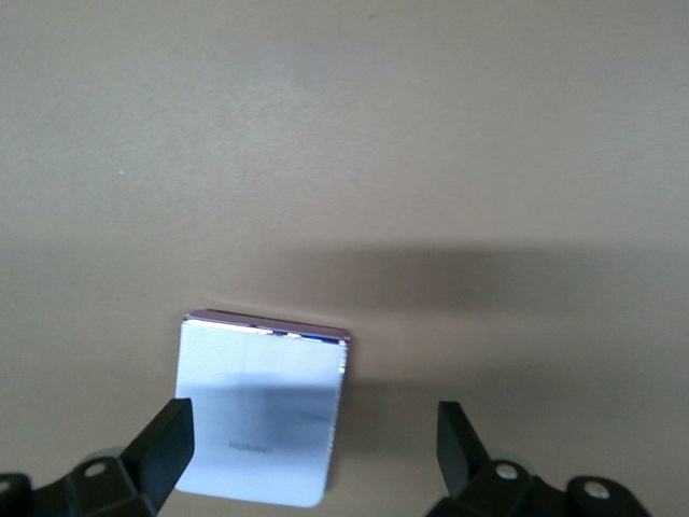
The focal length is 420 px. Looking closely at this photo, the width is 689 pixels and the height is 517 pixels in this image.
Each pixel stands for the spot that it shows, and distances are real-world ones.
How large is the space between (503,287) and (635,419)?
93mm

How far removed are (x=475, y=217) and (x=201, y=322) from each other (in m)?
0.13

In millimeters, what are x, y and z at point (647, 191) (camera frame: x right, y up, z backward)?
(135, 31, -185)

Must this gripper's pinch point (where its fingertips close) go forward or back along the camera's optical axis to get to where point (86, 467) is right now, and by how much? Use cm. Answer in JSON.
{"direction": "back", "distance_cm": 5.7}

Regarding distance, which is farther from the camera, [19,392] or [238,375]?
[19,392]

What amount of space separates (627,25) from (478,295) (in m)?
0.13

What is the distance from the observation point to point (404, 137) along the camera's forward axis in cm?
18.5

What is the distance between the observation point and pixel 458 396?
201mm

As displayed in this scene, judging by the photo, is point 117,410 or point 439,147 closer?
point 439,147

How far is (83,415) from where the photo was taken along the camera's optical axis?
20.9cm

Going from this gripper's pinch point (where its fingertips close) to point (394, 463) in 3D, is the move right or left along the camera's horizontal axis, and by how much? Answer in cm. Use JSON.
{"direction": "right", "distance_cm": 3.4}

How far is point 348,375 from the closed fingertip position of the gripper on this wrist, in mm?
40

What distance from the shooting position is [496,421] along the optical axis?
7.94 inches

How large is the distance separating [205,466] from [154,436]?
8.5 centimetres

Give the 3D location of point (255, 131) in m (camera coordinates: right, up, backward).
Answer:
(-0.041, 0.058, -0.187)

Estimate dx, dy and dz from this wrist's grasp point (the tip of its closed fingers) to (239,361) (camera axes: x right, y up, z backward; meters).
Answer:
(-0.037, 0.015, -0.022)

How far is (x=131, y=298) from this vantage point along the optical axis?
0.20m

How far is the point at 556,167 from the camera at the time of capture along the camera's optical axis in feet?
0.61

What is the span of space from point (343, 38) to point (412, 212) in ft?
0.27

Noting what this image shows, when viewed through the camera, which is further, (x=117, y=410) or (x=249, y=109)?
(x=117, y=410)

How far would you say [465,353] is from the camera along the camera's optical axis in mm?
198

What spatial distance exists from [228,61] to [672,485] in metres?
0.29

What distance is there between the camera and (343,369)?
20.1 cm

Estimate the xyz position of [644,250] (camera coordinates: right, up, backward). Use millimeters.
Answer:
(136, 4, -188)

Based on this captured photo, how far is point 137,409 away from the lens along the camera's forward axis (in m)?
0.21
